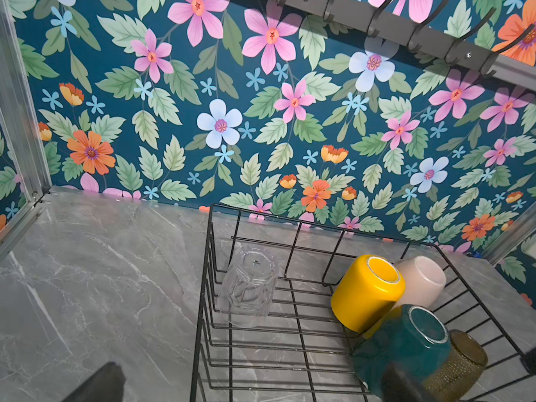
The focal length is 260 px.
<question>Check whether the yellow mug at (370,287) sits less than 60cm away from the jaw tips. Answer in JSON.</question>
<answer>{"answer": true}</answer>
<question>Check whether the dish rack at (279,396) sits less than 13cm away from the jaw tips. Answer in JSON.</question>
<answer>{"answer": false}</answer>
